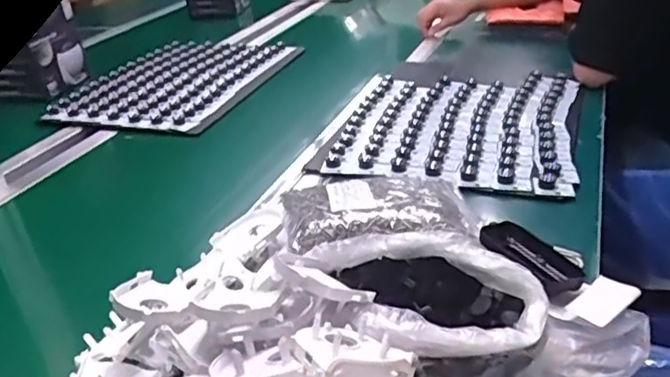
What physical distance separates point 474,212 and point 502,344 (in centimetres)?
27.9

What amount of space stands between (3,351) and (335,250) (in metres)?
0.67

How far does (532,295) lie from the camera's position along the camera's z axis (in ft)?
1.60

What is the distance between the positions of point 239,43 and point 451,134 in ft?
2.08

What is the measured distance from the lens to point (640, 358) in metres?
0.50

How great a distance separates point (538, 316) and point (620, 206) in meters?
0.73

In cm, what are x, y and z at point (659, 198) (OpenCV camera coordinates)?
(57.2, 1.8, 104.8)

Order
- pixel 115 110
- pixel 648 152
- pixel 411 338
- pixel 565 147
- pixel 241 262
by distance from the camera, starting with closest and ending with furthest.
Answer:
pixel 411 338 < pixel 241 262 < pixel 565 147 < pixel 115 110 < pixel 648 152

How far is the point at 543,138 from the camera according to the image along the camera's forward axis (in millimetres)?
835

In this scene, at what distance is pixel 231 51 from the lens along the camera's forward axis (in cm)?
128.2

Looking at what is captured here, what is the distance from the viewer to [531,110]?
2.995ft

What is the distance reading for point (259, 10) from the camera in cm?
230.0

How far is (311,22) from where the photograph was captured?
1.55 m

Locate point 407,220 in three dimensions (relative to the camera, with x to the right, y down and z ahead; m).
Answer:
(0.078, 0.034, 0.638)

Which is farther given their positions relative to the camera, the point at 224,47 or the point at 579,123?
the point at 224,47

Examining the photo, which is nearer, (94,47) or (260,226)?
(260,226)

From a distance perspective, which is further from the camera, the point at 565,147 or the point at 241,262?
the point at 565,147

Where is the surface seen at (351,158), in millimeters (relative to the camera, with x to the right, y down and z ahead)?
(23, -43, 840)

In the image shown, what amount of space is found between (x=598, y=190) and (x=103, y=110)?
0.83 meters

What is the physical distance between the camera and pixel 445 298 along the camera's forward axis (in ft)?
1.78

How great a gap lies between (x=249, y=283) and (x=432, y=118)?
45.3cm

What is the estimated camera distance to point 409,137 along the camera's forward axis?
0.87 meters

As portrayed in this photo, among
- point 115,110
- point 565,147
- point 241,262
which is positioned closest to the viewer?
point 241,262
